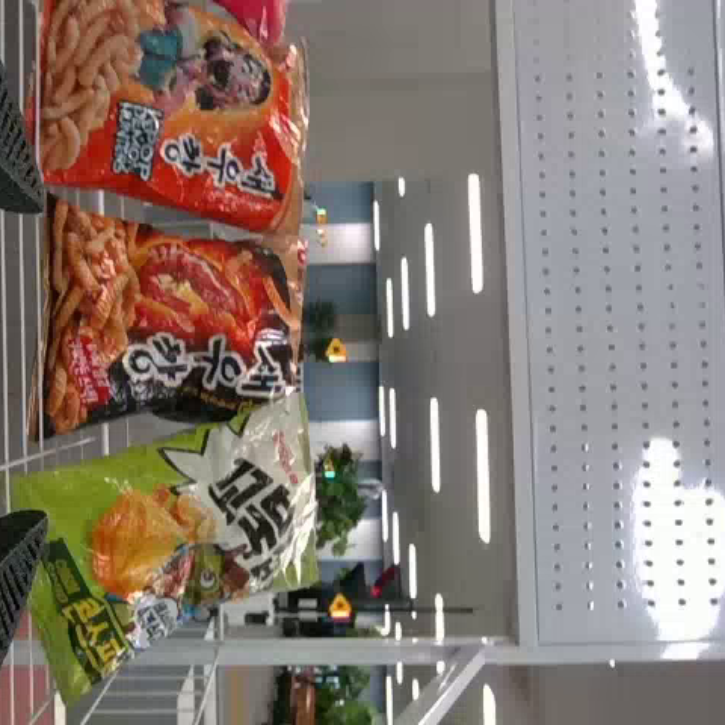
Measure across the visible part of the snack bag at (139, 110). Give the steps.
Physical span ≈ 19.8 cm
Opposite edges: (40, 104), (305, 122)
Apparent span = √((305 - 40)² + (122 - 104)²) = 266 px
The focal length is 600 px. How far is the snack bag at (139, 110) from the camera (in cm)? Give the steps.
Depth = focal length × physical span / apparent span = 600 × 19.8 / 266 = 44.7 cm
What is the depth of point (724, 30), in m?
0.49
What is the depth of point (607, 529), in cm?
47.8
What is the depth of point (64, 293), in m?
0.40
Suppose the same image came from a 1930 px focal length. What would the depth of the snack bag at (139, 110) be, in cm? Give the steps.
Depth = focal length × physical span / apparent span = 1930 × 19.8 / 266 = 143.7 cm
